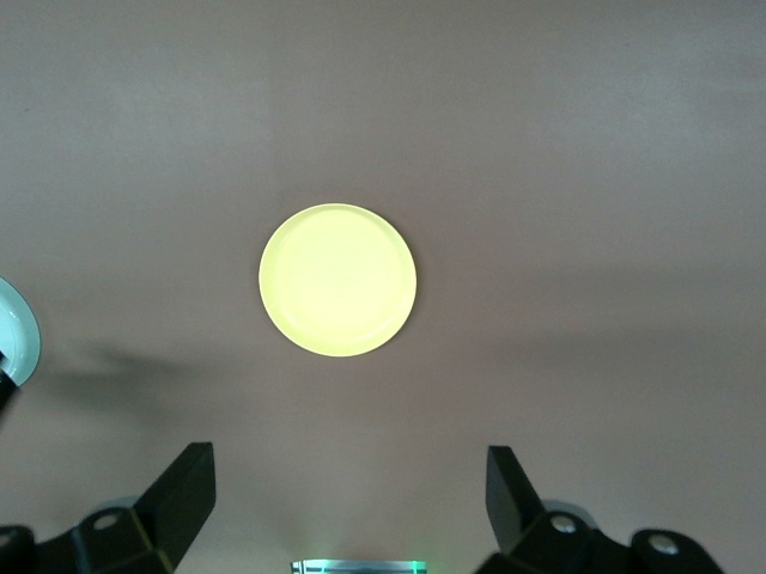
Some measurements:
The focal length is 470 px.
Q: The distance from the gripper fingertips to the yellow plate located at <336, 275> is what? No need to be exact.
A: 40cm
